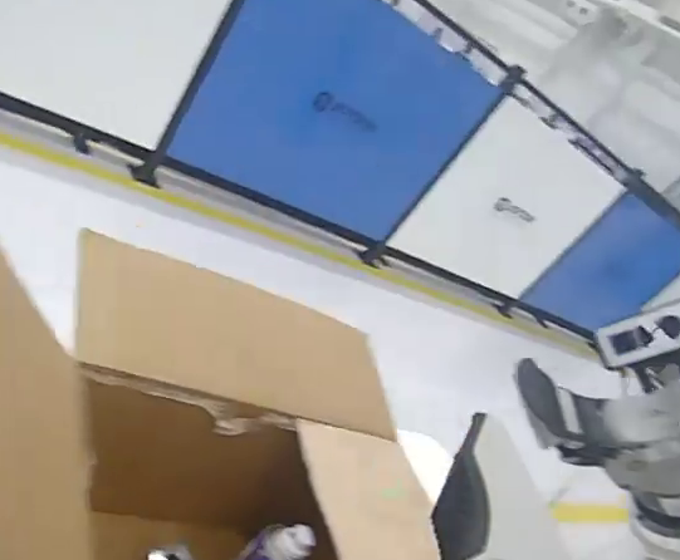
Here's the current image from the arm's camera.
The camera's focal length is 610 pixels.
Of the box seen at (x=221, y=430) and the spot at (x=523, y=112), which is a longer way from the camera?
The spot at (x=523, y=112) is further.
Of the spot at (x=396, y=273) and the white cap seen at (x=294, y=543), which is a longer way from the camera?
The spot at (x=396, y=273) is further.
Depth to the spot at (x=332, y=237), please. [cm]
I'd estimate 363 centimetres.
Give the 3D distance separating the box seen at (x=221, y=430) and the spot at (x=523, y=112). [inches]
Looks like 135 inches.
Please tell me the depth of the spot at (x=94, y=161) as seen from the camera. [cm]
Around 254 centimetres.
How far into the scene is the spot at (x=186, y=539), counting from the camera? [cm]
That's 50 centimetres.
